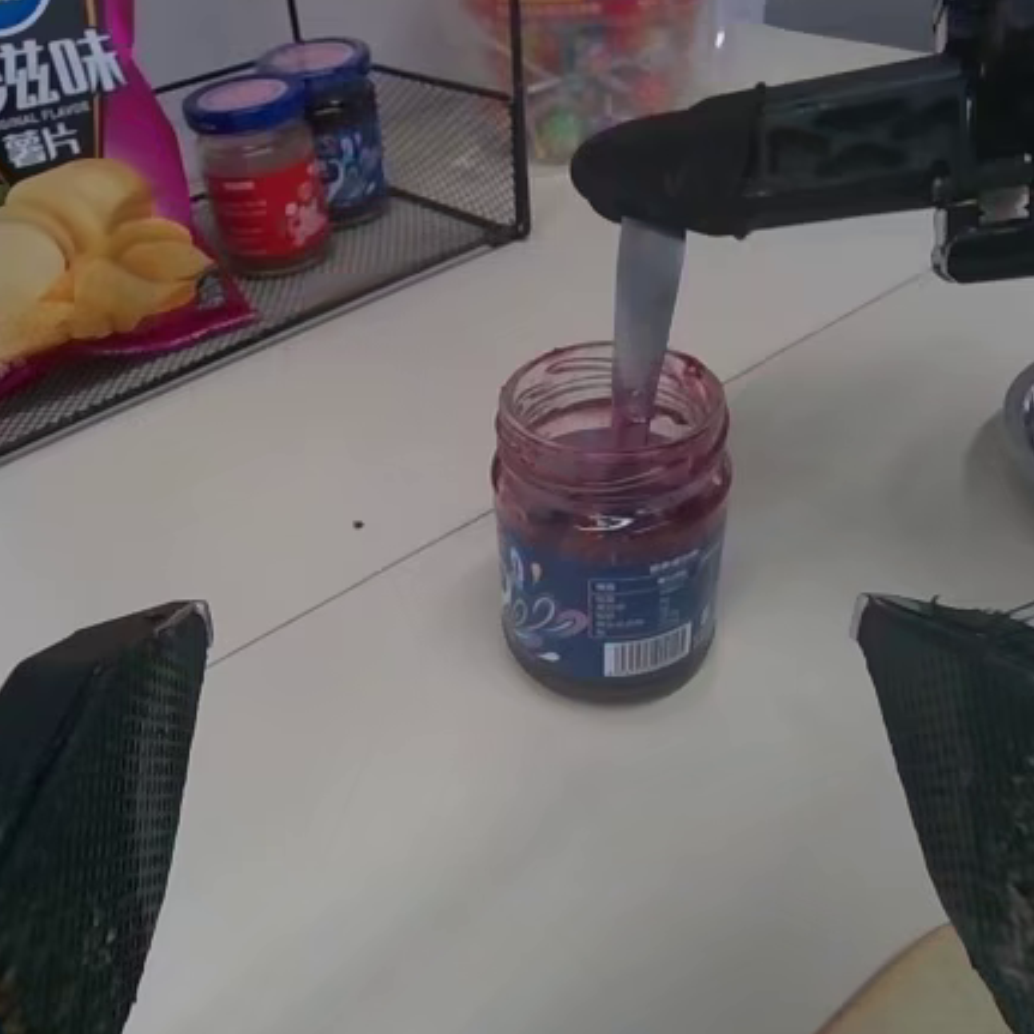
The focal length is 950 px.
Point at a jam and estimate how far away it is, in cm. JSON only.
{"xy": [615, 526], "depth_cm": 21.0}
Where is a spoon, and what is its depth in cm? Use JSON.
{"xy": [639, 327], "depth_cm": 22.3}
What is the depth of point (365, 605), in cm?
28.8
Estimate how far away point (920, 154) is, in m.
0.182
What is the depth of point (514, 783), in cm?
23.4
